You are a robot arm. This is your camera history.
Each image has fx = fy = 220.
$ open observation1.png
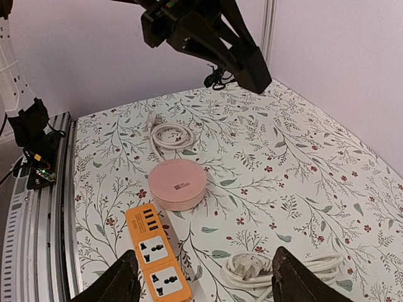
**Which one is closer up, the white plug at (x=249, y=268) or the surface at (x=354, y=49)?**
the white plug at (x=249, y=268)

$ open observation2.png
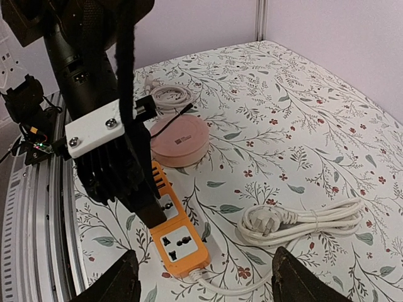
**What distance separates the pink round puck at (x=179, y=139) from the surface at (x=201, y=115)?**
11 cm

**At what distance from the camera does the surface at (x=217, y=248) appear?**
24 cm

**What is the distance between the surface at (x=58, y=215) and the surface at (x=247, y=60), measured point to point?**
60 cm

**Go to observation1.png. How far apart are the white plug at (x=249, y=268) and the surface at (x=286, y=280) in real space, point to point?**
19 cm

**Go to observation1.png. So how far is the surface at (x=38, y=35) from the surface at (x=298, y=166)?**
75 cm

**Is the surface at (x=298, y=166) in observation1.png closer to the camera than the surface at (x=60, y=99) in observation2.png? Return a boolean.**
true

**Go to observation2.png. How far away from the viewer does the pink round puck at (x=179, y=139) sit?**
33 cm

